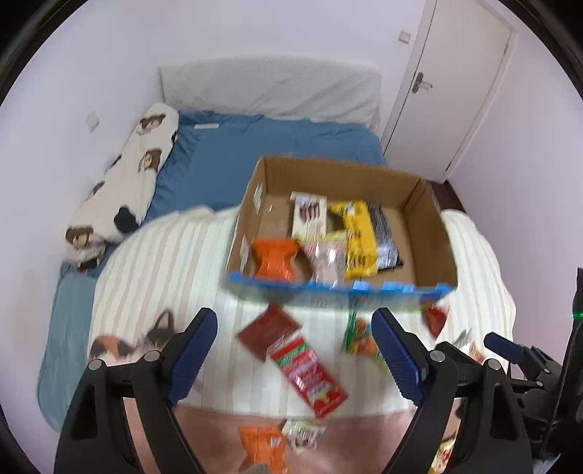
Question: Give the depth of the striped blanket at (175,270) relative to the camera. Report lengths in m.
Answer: Around 0.348 m

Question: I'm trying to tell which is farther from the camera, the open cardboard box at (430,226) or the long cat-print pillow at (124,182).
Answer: The long cat-print pillow

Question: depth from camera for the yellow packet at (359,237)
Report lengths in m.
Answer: Around 0.375 m

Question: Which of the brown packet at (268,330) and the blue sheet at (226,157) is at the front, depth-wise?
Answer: The brown packet

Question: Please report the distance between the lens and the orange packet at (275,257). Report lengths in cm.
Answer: Around 34.4 cm

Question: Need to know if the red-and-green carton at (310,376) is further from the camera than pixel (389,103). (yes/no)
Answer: No

